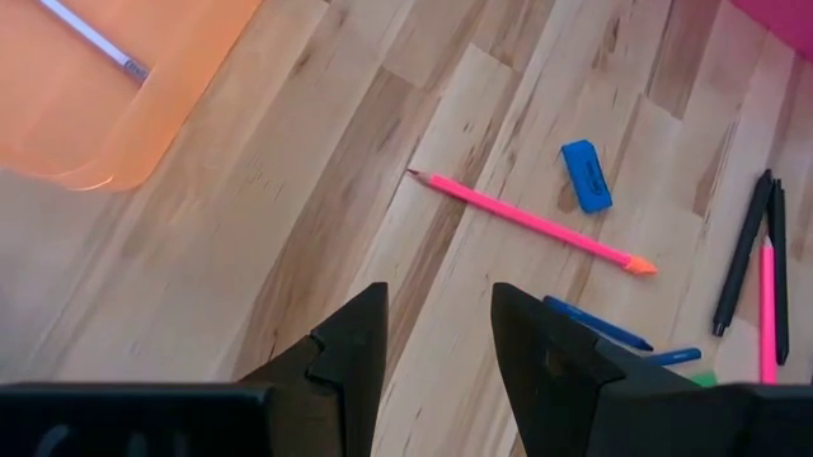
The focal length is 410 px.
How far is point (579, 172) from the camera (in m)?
0.284
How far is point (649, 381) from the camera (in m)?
0.060
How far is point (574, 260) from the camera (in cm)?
28.0
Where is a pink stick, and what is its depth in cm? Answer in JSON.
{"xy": [766, 260], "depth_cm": 32.1}
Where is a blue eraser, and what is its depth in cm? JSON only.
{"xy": [579, 154], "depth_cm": 28.6}
